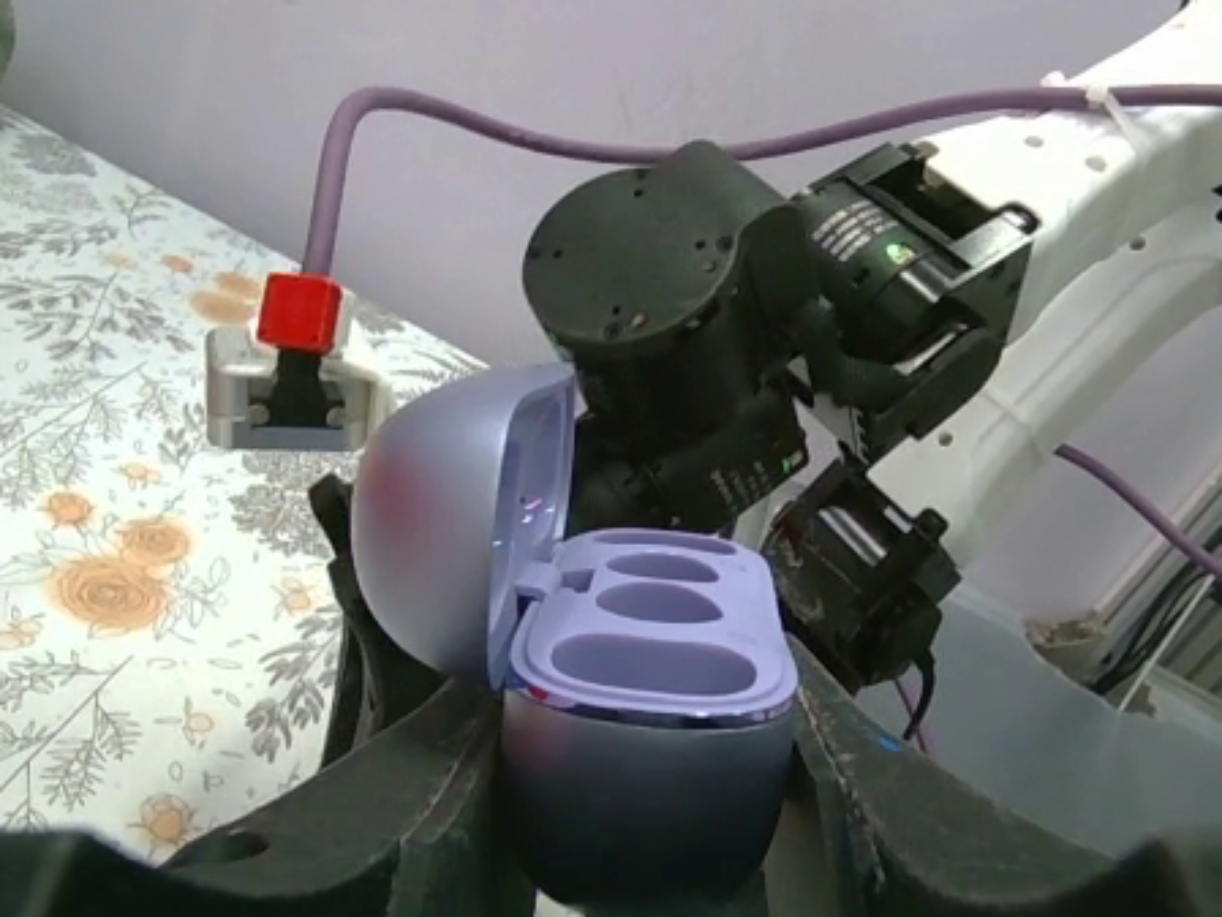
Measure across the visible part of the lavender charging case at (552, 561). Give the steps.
Actual size ≈ 5.4 cm
Edge pixels: (446, 385), (746, 881)
Apparent size = √((746 - 446)² + (881 - 385)²) = 580 px
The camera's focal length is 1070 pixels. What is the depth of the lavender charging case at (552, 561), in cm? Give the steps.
Distance = focal length × actual size / apparent size = 1070 × 5.4 / 580 = 10.0 cm
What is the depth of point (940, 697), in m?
0.80
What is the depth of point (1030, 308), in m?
0.36
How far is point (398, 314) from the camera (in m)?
0.81
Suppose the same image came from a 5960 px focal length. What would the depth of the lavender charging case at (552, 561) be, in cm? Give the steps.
Distance = focal length × actual size / apparent size = 5960 × 5.4 / 580 = 55.5 cm
